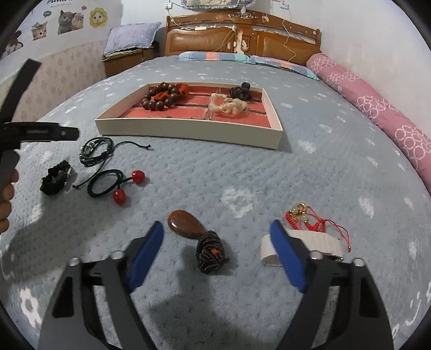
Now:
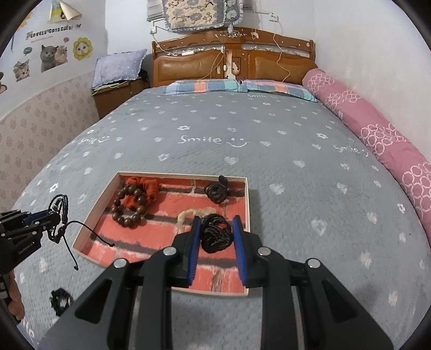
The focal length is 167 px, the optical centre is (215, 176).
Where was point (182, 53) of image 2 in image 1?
[195, 28]
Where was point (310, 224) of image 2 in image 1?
[318, 125]
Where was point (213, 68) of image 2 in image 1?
[224, 43]
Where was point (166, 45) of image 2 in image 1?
[180, 20]
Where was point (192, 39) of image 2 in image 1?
[206, 17]
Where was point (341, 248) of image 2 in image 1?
[349, 145]
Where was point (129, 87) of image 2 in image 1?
[142, 54]
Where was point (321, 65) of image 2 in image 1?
[324, 51]
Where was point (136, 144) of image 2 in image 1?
[158, 80]
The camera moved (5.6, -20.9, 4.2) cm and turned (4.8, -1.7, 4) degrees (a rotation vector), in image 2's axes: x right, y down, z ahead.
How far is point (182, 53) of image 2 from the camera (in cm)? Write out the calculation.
Match in image 1: (195, 28)
Lens distortion: too large to triangulate
Depth by eye ≈ 138.1 cm
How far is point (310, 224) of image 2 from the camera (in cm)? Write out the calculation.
Match in image 1: (318, 125)
Lens distortion: too large to triangulate
Depth by eye ≈ 29.0 cm
